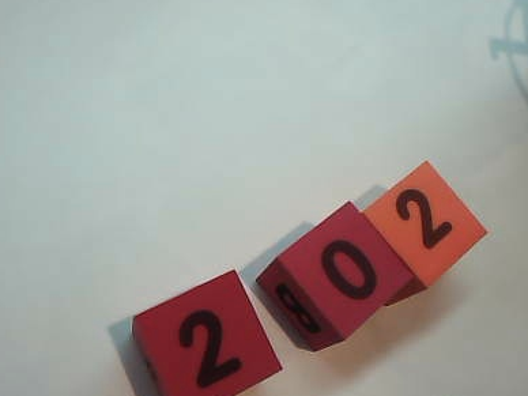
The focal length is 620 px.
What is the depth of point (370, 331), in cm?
34.7
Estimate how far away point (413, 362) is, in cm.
34.6
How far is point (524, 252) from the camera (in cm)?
39.0
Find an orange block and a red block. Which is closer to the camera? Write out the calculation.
Orange block: at (422, 218), depth ~ 31.6 cm
Red block: at (204, 346), depth ~ 27.3 cm
Compare the depths: 27.3 < 31.6
Closer: red block
